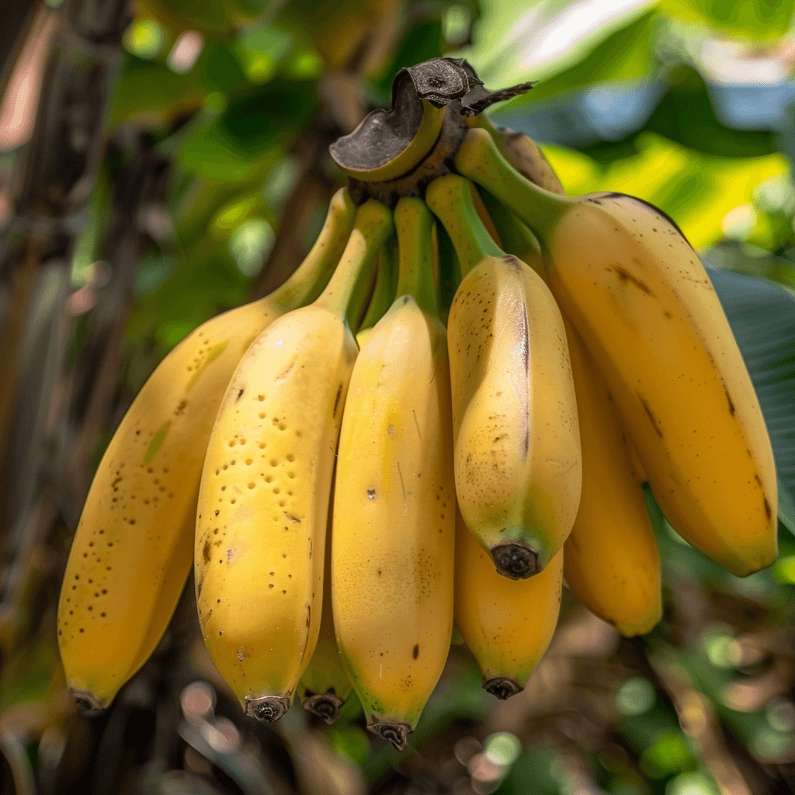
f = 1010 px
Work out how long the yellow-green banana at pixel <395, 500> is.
That's around 14.0 cm.
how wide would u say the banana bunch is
About 20.1 cm, judging by the image.
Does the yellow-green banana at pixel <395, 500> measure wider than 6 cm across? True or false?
False
